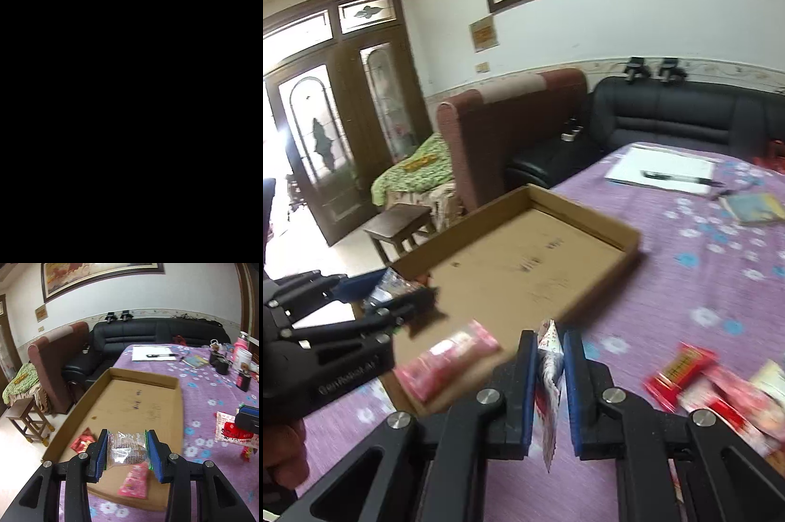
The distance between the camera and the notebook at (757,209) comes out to thirty-four centimetres.
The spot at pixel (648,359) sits twenty-three centimetres from the camera.
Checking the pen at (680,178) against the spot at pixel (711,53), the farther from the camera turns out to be the spot at pixel (711,53).
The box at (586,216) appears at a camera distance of thirty-six centimetres.
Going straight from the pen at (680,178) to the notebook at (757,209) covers sixteen centimetres.
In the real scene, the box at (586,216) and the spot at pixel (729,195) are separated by twenty-seven centimetres, point to point.
